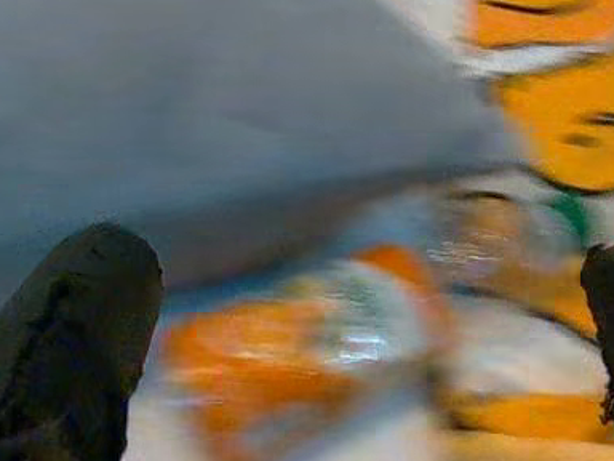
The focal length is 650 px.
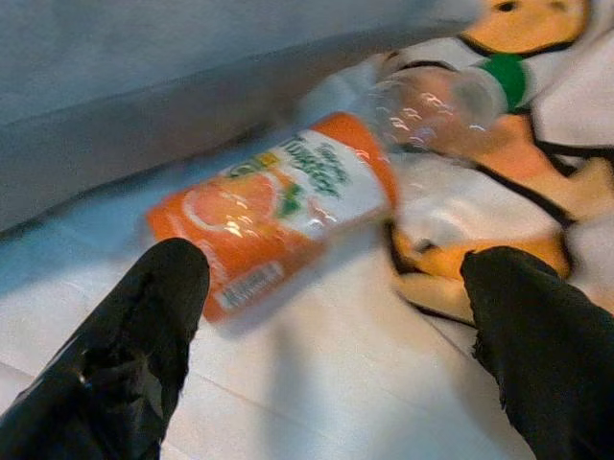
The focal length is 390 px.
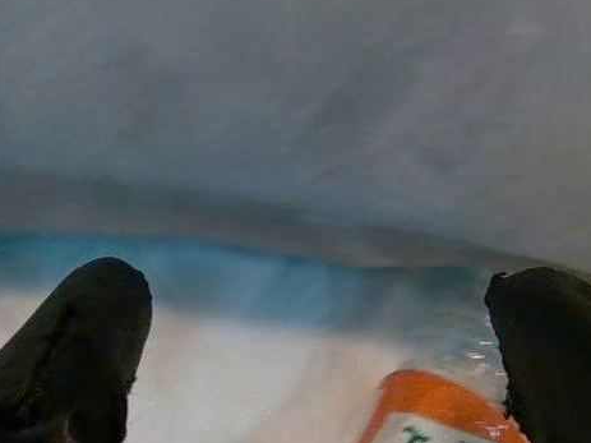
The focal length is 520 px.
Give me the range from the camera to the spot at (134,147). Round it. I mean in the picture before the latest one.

about 0.14 meters

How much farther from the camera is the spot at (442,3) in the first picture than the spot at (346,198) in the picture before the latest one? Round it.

0.35 meters

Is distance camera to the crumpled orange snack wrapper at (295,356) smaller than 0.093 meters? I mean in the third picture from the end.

no

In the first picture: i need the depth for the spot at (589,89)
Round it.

about 0.34 meters

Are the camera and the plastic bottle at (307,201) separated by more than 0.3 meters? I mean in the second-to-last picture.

no

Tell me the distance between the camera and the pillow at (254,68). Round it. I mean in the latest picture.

about 0.13 meters

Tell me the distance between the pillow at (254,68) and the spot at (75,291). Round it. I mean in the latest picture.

about 0.08 meters

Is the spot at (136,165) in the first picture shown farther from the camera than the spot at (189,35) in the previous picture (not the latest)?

yes

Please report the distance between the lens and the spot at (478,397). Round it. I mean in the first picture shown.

about 0.21 meters

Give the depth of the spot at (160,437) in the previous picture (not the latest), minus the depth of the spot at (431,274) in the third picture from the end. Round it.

-0.15 meters

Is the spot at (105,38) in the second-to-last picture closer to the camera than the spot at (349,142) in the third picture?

yes

